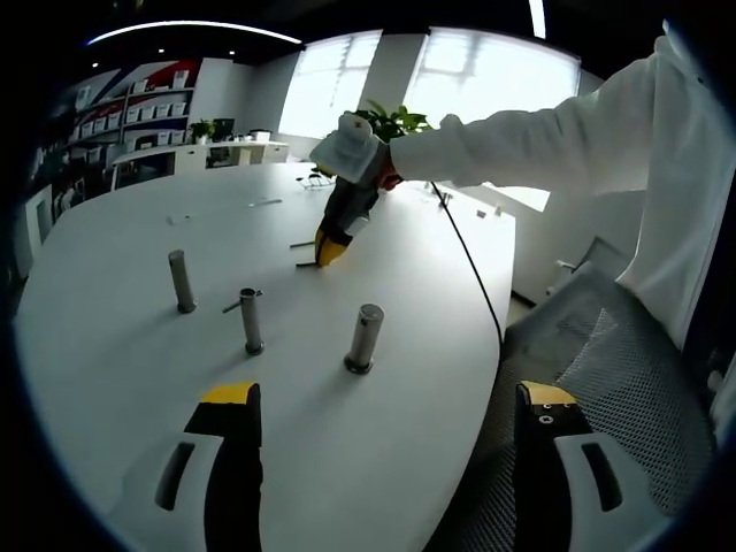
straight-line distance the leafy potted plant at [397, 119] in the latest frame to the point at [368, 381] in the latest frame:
34.8 inches.
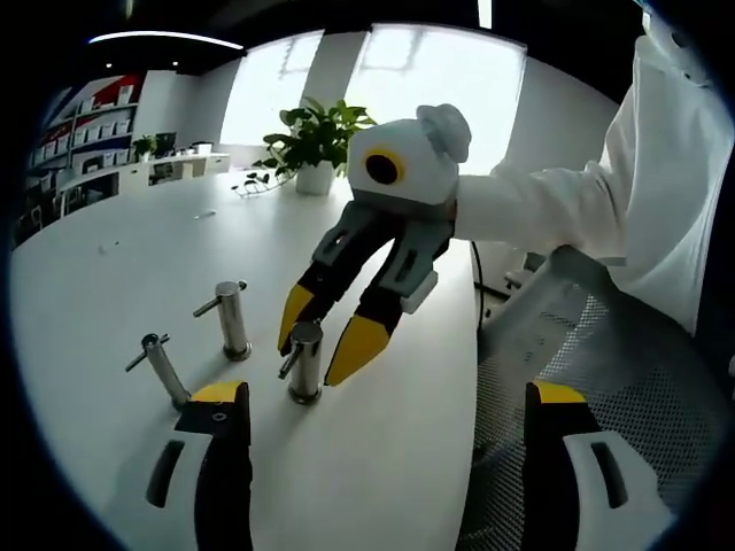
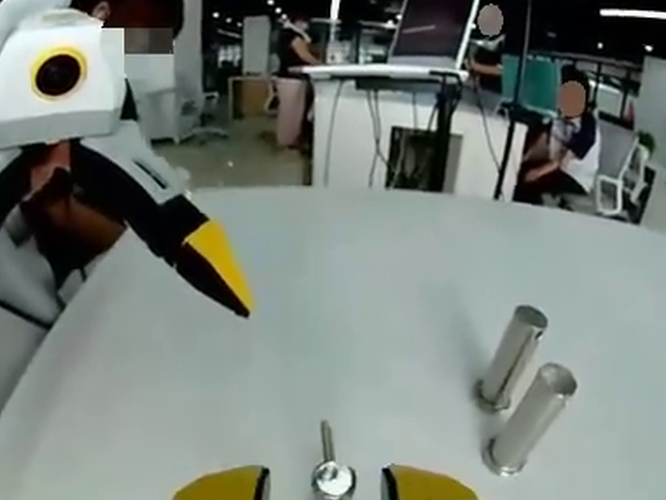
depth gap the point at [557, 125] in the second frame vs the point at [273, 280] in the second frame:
49.6 inches.
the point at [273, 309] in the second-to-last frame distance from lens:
9.5 inches.
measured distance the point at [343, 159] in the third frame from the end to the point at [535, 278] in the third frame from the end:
95.9 inches.
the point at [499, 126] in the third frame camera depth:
69.8 inches.
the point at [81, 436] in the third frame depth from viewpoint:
5.9 inches.
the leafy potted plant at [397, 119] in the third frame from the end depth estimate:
29.8 inches.
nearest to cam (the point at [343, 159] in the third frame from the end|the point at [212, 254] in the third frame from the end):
The point at [343, 159] in the third frame from the end.
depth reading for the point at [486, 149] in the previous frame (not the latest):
77.0 inches.
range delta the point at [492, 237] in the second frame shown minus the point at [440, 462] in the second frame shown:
3.1 inches.
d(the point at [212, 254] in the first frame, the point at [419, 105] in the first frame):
108.2 inches.
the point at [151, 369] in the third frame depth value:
7.9 inches.
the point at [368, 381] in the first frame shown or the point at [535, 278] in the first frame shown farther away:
The point at [535, 278] in the first frame shown.
